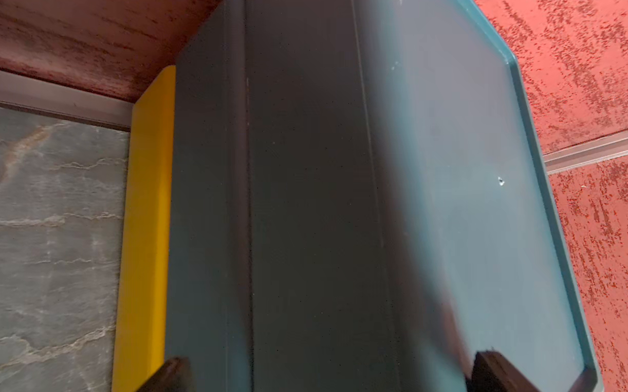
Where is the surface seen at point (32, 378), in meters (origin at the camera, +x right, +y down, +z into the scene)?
(-0.155, 0.094, 0.206)

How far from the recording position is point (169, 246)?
18.8 centimetres

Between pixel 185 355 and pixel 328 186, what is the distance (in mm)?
107

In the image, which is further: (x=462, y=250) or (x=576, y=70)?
(x=576, y=70)

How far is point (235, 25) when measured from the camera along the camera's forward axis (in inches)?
6.42

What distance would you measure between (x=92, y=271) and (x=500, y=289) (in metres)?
0.238

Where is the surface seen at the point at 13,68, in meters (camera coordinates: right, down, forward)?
(-0.203, -0.082, 0.242)

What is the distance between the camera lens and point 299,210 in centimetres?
11.6

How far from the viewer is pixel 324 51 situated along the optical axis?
11.5 cm

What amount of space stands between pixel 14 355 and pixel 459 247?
238 millimetres

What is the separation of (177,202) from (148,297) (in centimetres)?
5.1

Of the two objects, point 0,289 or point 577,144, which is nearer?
point 0,289

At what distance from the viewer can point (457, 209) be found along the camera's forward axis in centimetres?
11.2

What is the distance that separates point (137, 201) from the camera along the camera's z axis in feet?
0.749

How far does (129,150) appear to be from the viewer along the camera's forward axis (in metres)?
0.253

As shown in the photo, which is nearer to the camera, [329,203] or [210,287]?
[329,203]

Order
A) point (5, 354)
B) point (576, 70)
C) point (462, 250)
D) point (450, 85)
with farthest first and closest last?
point (576, 70) > point (5, 354) > point (450, 85) > point (462, 250)

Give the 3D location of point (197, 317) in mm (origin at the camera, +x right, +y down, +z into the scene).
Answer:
(-50, 49, 158)

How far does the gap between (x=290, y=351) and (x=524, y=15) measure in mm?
264

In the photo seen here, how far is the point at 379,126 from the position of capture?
9.6 centimetres

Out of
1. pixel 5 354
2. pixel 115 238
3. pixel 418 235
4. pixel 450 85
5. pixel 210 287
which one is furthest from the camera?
pixel 115 238

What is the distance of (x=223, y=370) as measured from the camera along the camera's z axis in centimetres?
13.7

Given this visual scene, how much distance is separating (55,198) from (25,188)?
0.016m
